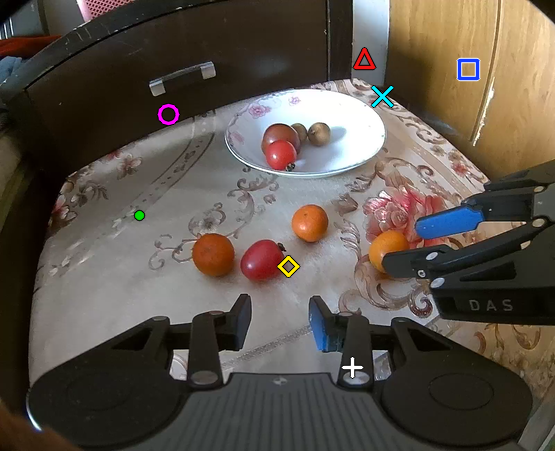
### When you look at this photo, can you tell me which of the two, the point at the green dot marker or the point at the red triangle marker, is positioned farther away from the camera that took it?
Of the point at the green dot marker and the point at the red triangle marker, the one farther from the camera is the point at the red triangle marker.

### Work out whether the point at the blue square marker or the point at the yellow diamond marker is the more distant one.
Looking at the point at the blue square marker and the point at the yellow diamond marker, the one further back is the point at the blue square marker.

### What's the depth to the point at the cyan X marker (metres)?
Seen from the camera, the point at the cyan X marker lies at a depth of 0.363 meters.

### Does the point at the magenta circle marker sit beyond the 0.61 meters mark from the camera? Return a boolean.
False

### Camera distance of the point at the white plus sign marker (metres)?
The distance from the camera to the point at the white plus sign marker is 0.062 meters.

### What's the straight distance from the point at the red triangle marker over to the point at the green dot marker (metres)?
Between the point at the red triangle marker and the point at the green dot marker, the distance is 0.895 meters.

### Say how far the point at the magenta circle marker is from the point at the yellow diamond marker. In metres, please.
The estimated distance from the point at the yellow diamond marker to the point at the magenta circle marker is 0.283 meters.

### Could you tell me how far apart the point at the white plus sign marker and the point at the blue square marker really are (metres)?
From the point at the white plus sign marker to the point at the blue square marker it is 0.802 meters.

